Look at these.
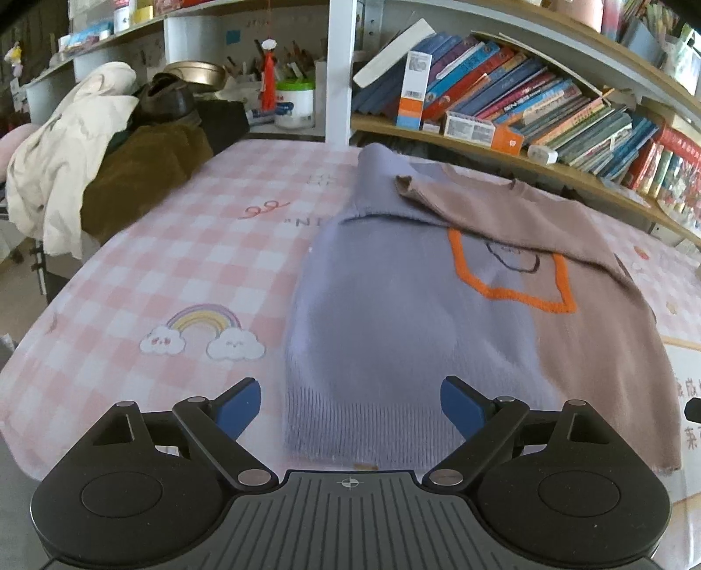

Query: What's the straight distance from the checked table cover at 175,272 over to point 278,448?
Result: 19.6 centimetres
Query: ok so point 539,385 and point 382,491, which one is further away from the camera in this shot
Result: Point 539,385
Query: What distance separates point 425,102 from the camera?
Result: 51.5 centimetres
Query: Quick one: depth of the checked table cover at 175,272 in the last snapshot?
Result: 27.7 centimetres
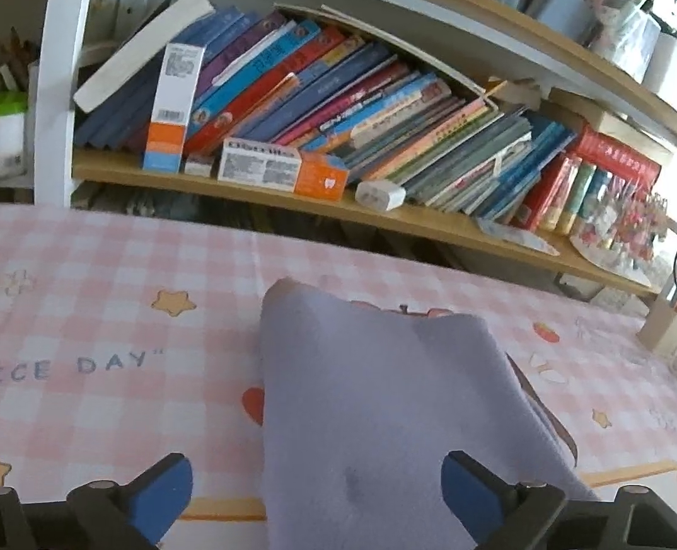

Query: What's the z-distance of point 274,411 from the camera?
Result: 24.0 centimetres
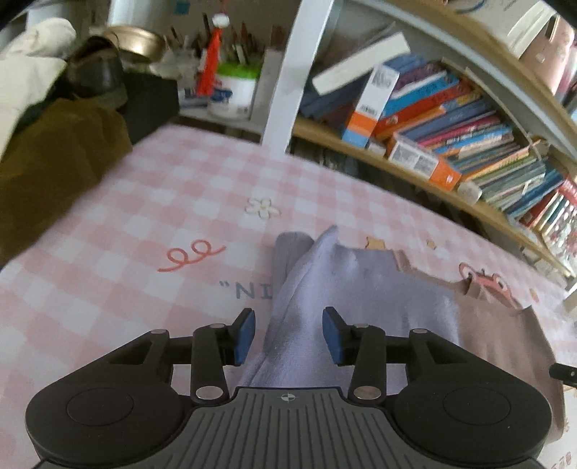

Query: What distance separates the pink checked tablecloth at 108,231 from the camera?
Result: 21.1 centimetres
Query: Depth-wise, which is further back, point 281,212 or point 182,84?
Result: Point 182,84
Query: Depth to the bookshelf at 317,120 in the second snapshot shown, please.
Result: 54.5 centimetres
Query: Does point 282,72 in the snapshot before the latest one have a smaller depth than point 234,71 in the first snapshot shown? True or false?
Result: True
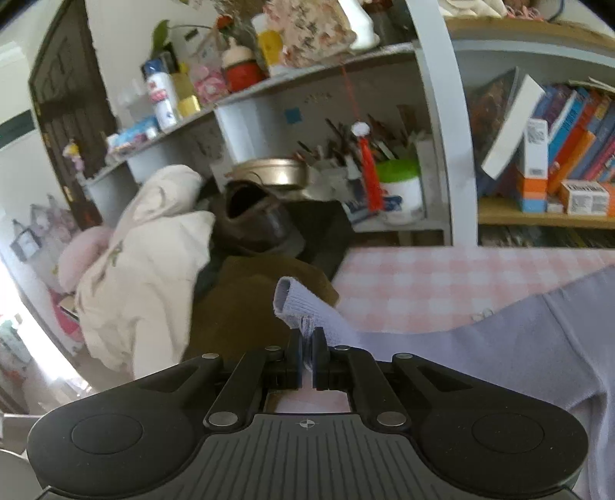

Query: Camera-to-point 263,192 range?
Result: 40.3 centimetres
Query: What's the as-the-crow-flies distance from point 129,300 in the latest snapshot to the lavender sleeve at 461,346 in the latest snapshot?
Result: 40.4 centimetres
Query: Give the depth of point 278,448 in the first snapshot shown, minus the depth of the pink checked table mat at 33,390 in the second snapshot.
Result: -6.2 centimetres
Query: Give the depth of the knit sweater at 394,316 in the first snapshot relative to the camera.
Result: 24.3 centimetres
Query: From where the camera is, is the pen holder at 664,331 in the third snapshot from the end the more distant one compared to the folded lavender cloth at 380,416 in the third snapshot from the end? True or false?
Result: True
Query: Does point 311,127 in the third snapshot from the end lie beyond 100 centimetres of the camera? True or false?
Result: False
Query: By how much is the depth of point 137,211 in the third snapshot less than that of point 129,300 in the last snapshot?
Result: 9.1 centimetres
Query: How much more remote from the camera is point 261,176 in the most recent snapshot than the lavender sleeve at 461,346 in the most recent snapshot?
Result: 20.3 centimetres
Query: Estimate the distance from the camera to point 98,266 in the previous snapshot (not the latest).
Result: 18.4 centimetres
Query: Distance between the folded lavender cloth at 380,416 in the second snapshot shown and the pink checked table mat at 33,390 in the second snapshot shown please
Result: 20.9 centimetres
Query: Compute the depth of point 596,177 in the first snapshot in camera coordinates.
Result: 50.4 centimetres
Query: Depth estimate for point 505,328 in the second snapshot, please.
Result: 48.4 centimetres
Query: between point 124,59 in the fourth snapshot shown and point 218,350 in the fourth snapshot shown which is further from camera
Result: Point 124,59 in the fourth snapshot shown
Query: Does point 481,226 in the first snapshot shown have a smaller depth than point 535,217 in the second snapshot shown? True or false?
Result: True
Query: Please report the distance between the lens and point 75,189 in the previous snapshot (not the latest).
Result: 20.7 centimetres
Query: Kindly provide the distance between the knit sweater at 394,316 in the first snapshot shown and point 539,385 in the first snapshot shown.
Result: 12.2 centimetres
